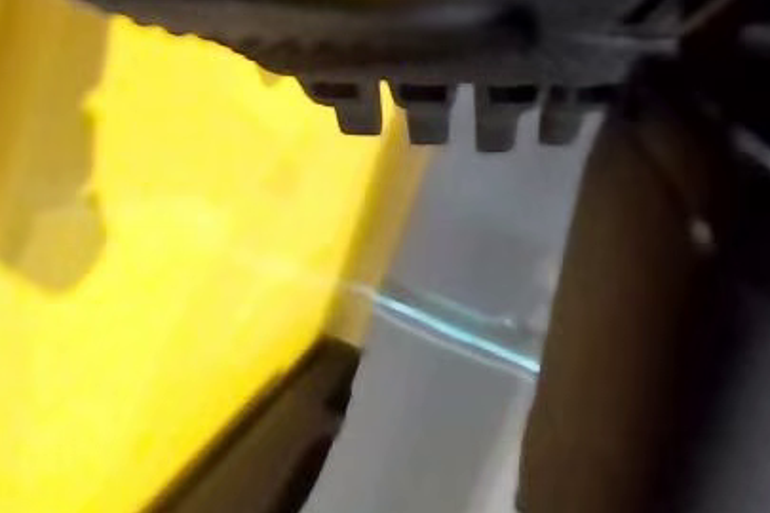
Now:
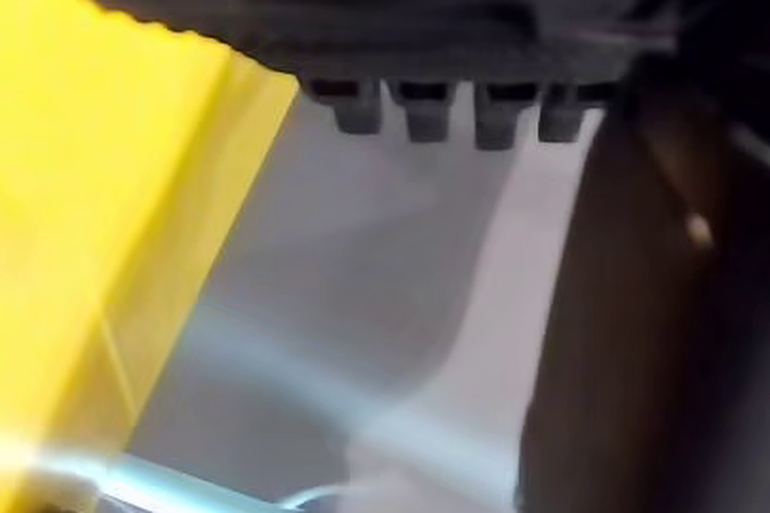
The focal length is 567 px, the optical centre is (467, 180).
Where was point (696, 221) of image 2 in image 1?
on the gripper
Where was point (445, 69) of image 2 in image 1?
on the gripper
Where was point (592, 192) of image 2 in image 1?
on the gripper
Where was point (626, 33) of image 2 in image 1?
on the gripper
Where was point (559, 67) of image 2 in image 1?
on the gripper
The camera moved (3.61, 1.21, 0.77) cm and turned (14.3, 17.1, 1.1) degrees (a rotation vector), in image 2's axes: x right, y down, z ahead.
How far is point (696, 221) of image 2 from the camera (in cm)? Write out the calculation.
Same point in image 1: it moves with the camera, so can't triangulate
Depth ≈ 5.3 cm
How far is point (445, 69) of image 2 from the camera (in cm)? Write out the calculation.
Same point in image 1: it moves with the camera, so can't triangulate
Depth ≈ 8.0 cm
